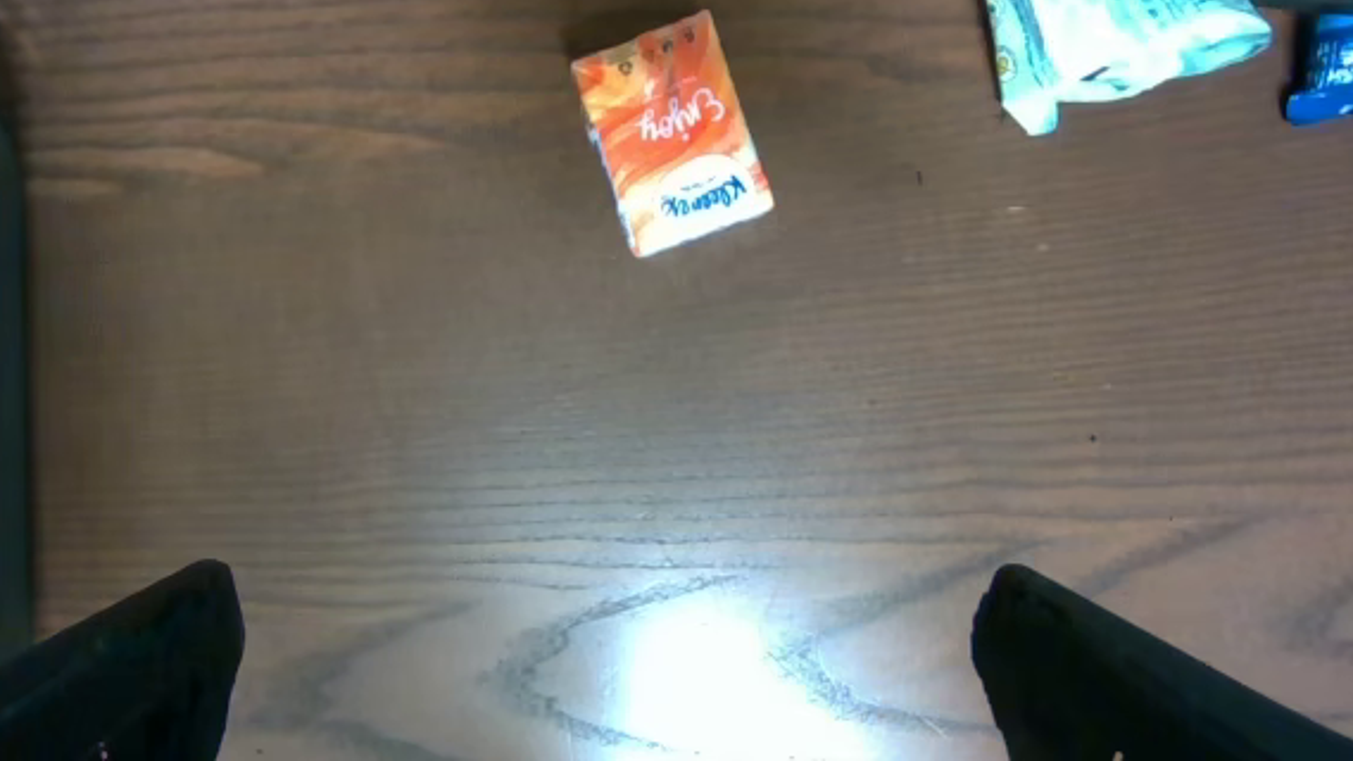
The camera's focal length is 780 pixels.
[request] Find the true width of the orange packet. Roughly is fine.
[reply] Looks like 50 mm.
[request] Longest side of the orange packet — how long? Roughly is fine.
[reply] Probably 73 mm.
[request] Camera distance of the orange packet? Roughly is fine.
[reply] Around 270 mm.
